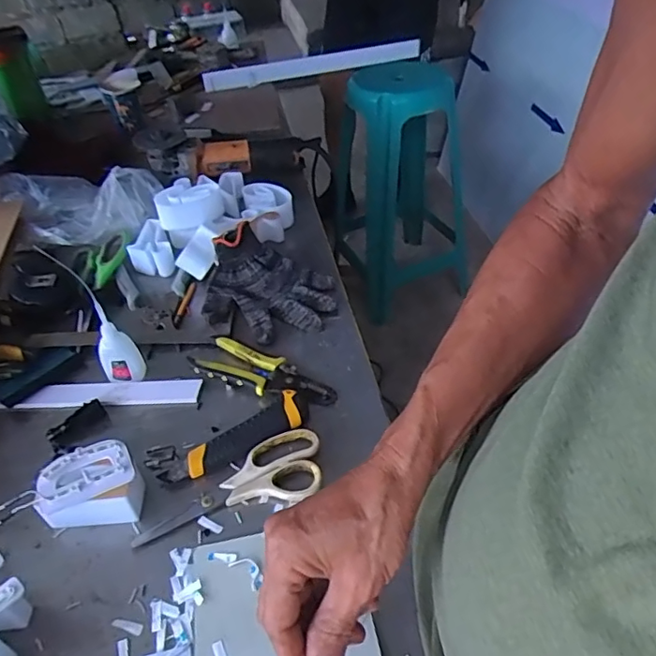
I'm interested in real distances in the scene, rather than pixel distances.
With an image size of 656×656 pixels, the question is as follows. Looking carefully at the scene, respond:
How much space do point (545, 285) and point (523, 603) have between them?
214 mm

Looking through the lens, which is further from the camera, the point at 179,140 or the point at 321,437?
the point at 179,140

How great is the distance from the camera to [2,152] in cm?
84.1

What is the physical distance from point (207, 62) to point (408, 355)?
0.997 m

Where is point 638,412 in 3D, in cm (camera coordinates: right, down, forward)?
(13.2, 3.6, 23.6)

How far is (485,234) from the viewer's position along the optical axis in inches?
76.35

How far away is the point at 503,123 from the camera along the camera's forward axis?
1886mm

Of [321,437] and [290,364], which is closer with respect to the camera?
[321,437]

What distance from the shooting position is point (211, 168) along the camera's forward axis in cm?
96.3

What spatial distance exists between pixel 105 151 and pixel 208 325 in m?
0.566

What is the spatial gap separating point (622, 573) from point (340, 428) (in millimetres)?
375

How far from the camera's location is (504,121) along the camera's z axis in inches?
74.20

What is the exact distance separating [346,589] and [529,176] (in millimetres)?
1892

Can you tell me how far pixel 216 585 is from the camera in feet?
1.516

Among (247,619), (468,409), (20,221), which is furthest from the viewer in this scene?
(20,221)

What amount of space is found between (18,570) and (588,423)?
0.492 m

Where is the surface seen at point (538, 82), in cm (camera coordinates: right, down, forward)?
(70.1, -81.6, 185.0)

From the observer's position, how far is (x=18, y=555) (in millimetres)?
502

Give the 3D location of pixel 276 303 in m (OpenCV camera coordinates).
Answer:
(-0.067, -0.032, 0.727)

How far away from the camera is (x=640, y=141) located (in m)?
0.294

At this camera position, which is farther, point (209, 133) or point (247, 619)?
point (209, 133)

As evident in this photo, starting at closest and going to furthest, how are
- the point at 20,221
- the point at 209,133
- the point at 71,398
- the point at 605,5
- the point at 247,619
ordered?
the point at 247,619
the point at 71,398
the point at 20,221
the point at 209,133
the point at 605,5

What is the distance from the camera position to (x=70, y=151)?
1.039 metres
